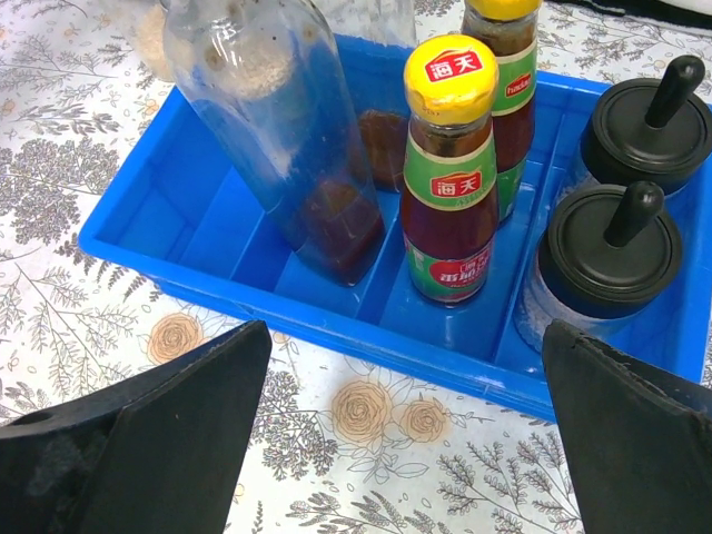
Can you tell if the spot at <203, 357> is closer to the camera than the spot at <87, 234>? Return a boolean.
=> True
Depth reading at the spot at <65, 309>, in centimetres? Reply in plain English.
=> Relative to the camera, the spot at <65, 309> sits at a depth of 38.7 centimeters.
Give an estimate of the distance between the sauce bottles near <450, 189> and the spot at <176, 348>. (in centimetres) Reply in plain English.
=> The Euclidean distance from the sauce bottles near <450, 189> to the spot at <176, 348> measures 24.6 centimeters.
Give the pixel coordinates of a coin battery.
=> I can't tell, because I don't see any coin battery.
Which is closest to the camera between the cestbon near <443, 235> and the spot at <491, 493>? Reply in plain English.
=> I can't find the cestbon in this picture.
